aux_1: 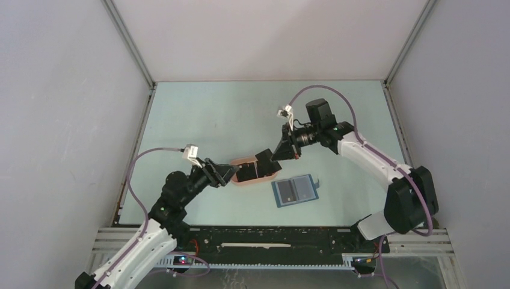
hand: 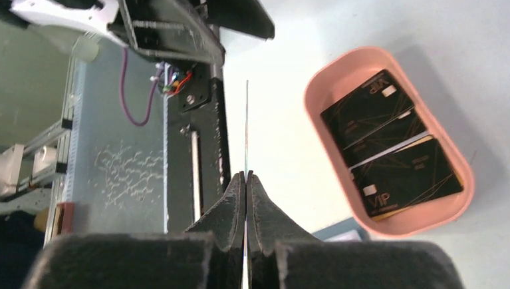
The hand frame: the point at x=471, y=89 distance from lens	27.5 centimeters.
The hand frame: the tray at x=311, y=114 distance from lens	32.7 centimeters.
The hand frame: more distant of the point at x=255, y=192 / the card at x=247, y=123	The card at x=247, y=123.
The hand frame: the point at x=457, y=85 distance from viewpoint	28.3 centimeters.
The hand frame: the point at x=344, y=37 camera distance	36.4 centimeters.
